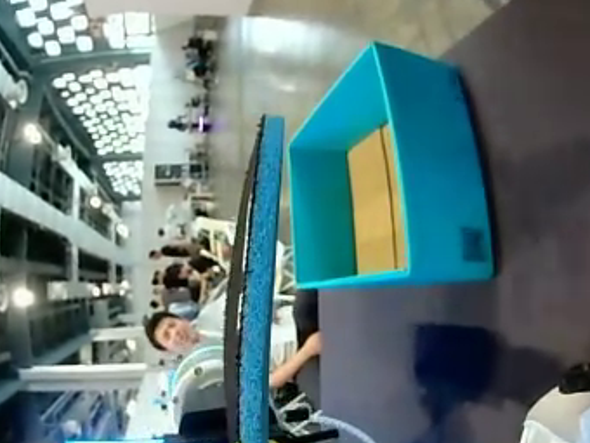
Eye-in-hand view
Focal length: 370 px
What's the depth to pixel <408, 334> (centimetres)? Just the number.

57

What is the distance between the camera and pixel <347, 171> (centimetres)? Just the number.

79

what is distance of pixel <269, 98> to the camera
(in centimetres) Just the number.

425

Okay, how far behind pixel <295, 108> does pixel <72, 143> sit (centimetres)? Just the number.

325

